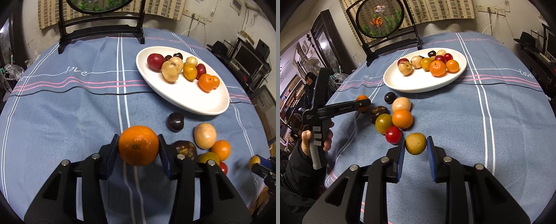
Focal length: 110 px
Depth-wise, the blue striped cloth near (69, 110) exceeds the brown fruit near (185, 149) by 0.024 m.
The depth of the white oval plate near (203, 103) is 0.205 m.
Measured from the camera, the closer of the spot at (112, 53) and the dark plum near (175, 122) is the dark plum near (175, 122).
The range from the camera to the pale round fruit near (205, 135) is 0.140 m.
Comparing how far the spot at (110, 78) and the spot at (103, 26) are from the camera, the nearer is the spot at (110, 78).
